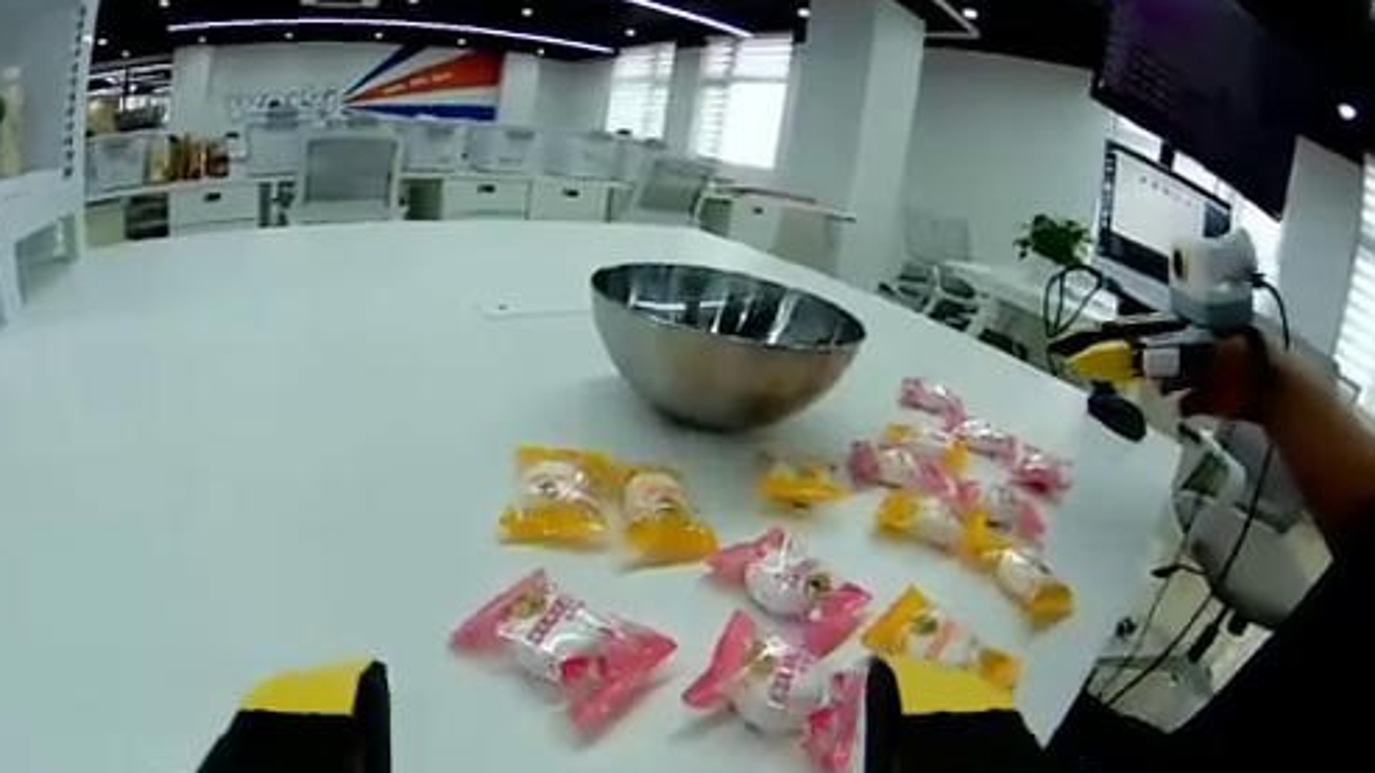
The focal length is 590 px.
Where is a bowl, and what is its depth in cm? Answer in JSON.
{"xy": [732, 350], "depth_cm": 32.9}
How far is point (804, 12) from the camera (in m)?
4.439
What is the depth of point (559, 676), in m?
0.191
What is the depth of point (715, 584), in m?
0.267
